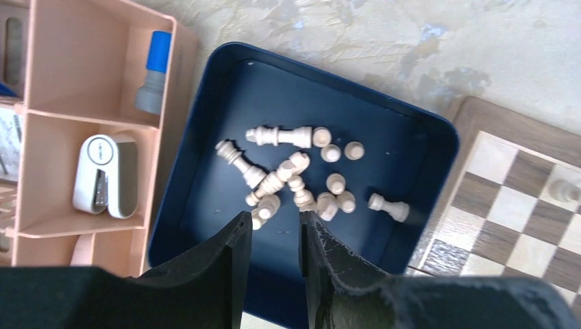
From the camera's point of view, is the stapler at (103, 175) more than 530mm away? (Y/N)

N.

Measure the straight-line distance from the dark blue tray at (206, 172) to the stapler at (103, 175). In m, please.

~0.079m

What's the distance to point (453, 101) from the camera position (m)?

The camera is 0.242m from point (453, 101).

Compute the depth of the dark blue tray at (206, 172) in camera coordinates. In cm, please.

26.6cm, roughly.

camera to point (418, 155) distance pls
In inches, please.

Its depth is about 10.0in.

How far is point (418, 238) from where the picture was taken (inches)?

I'd say 8.1in.

